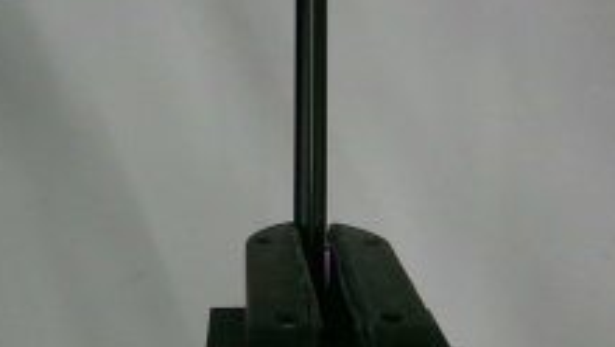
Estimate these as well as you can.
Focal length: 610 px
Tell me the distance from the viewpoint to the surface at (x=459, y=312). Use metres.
Maybe 0.169 metres.
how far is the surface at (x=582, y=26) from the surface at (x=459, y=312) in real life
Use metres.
It's about 0.093 metres.
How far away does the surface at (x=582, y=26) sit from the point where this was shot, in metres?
Looks like 0.192 metres.
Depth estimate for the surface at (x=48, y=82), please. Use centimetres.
That's 20.2 centimetres.
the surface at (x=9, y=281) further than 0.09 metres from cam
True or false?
true
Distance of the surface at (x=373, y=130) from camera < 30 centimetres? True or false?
true
